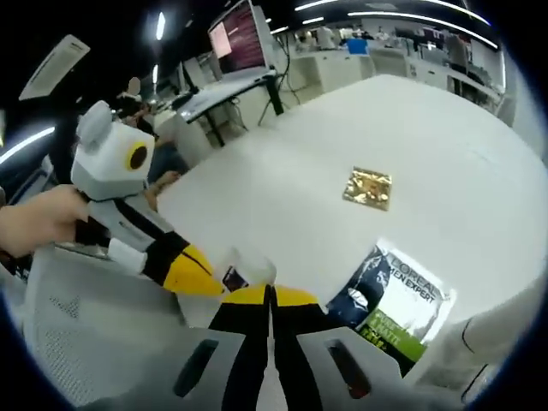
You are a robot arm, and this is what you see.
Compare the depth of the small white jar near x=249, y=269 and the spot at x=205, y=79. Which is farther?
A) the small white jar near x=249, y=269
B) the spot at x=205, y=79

B) the spot at x=205, y=79

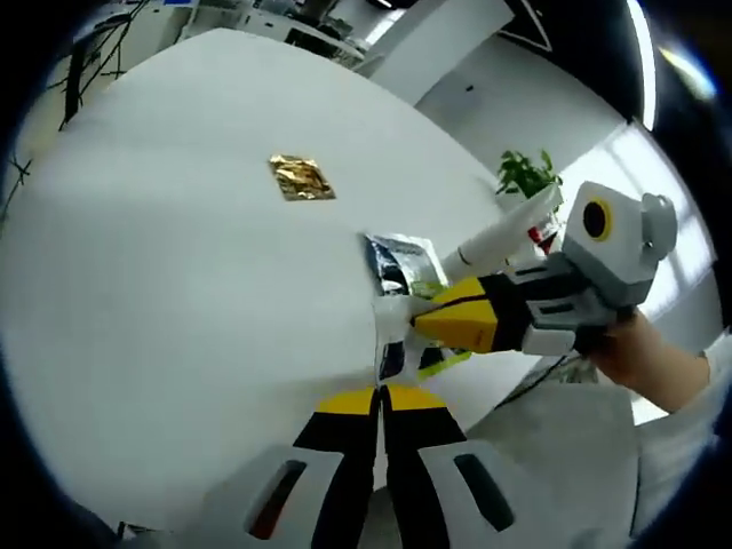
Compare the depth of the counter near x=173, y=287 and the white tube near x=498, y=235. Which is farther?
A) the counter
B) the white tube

B) the white tube

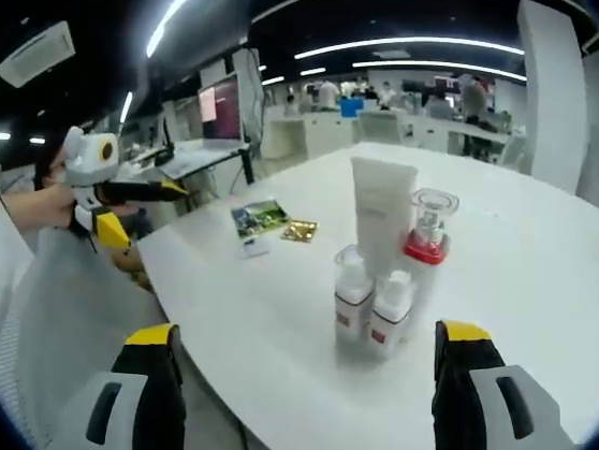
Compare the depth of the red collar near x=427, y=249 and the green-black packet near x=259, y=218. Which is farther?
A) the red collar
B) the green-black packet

B) the green-black packet

